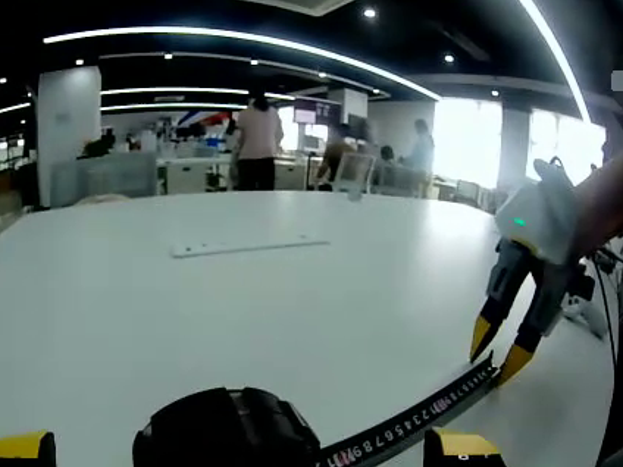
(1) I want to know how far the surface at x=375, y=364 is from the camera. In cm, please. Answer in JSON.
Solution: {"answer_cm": 27.1}
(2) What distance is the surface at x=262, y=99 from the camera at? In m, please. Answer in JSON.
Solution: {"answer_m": 2.855}
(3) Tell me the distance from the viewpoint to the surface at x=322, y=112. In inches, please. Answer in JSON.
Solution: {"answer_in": 148.3}
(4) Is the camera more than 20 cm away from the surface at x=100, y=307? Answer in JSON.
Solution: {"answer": true}
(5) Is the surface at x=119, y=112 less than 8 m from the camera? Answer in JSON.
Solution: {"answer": true}
